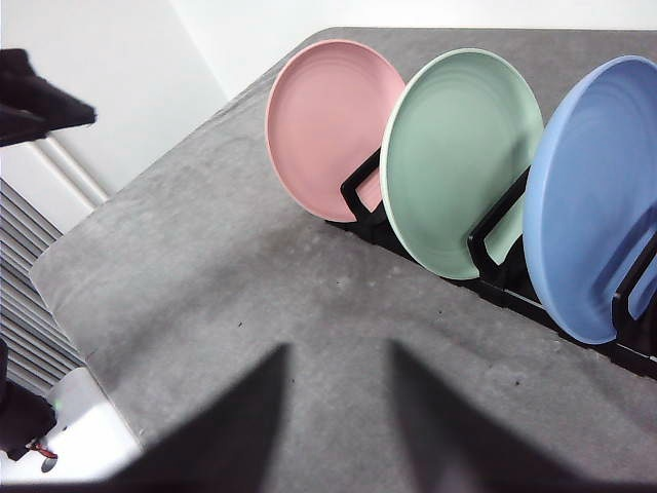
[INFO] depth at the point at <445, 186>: 42.4 centimetres
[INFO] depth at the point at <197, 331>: 54.9 centimetres
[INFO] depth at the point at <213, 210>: 71.5 centimetres
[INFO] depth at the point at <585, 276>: 35.9 centimetres
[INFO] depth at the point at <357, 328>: 46.5 centimetres
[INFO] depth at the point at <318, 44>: 50.1 centimetres
